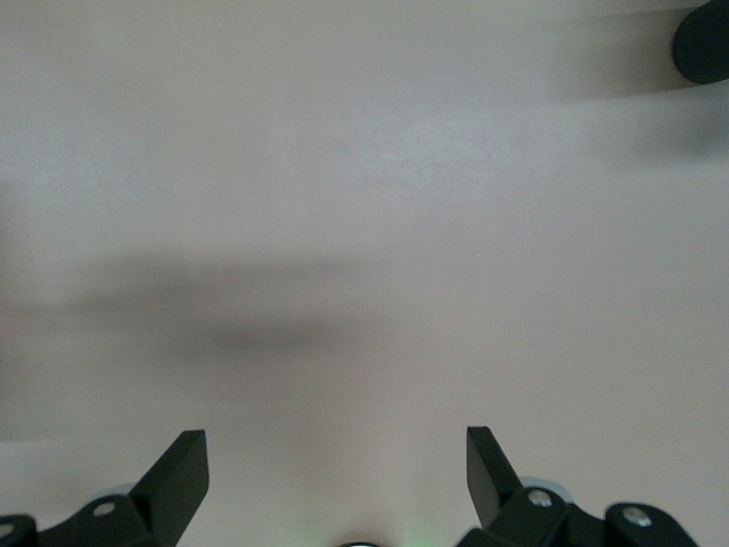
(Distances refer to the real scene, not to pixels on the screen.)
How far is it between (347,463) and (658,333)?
0.501m

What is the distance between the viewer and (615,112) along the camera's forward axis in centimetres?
58.2

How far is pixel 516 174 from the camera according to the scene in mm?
598

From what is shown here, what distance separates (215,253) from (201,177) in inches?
4.18

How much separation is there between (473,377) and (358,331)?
0.184 meters

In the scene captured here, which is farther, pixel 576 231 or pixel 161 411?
pixel 161 411

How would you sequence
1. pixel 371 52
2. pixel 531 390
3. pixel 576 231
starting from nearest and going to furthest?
1. pixel 371 52
2. pixel 576 231
3. pixel 531 390

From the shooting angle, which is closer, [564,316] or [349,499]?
[564,316]

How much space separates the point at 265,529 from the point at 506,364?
46.2 centimetres

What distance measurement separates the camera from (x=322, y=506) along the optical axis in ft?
2.269

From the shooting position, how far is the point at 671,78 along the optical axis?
1.882 feet

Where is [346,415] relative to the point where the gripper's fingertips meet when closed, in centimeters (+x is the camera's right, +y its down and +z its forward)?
(-2.0, 15.1, 49.9)

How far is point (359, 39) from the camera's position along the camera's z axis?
1.862ft

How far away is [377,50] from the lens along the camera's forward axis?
570mm

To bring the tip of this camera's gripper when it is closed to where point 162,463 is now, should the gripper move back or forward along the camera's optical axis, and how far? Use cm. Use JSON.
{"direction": "back", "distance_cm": 3.3}

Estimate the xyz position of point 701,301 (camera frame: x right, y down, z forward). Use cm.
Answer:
(48.0, 3.8, 62.8)

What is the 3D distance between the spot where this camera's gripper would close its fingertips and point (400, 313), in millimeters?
474

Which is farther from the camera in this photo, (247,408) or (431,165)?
(247,408)

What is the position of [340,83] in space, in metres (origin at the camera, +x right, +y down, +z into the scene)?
(-0.036, -0.252, 0.578)

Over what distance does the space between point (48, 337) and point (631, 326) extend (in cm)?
85.4

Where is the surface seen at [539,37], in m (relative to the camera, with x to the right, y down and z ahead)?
(0.223, -0.308, 0.566)

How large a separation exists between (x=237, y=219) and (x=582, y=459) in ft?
2.068

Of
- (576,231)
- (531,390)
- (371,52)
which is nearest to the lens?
(371,52)

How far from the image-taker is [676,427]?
26.13 inches

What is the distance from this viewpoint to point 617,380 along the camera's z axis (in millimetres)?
650

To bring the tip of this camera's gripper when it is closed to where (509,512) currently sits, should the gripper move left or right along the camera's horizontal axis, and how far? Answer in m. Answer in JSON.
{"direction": "right", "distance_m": 0.045}

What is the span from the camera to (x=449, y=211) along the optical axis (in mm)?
607
